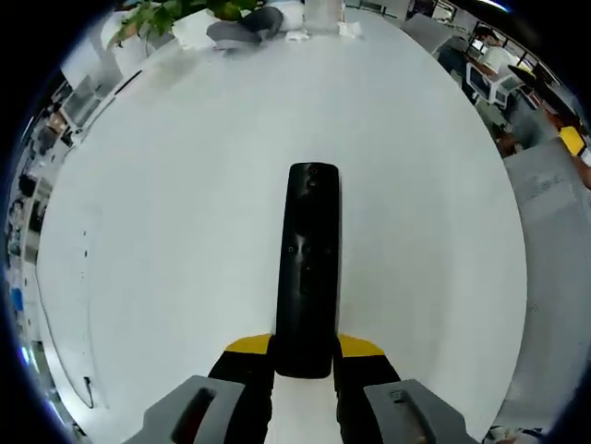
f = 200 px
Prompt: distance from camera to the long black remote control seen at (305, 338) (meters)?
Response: 0.101 m

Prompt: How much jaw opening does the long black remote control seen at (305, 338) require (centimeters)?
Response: 3.4 cm

